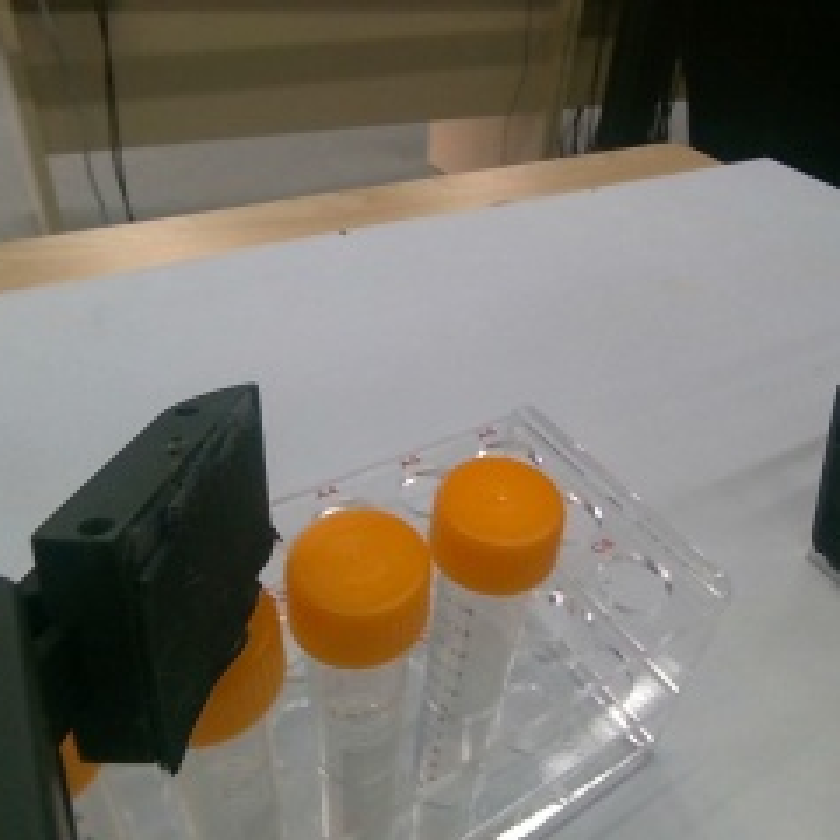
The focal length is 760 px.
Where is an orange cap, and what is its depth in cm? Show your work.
Location: (358, 554)
Endpoints: (358, 512), (358, 666)
Apparent size = 666 - 512 = 154 px
Actual size ≈ 2.2 cm
Distance from the camera = focal length * actual size / apparent size = 760 * 2.2 / 154 = 10.9 cm
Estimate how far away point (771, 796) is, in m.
0.211
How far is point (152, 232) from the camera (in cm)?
48.1
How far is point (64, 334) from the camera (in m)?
0.351
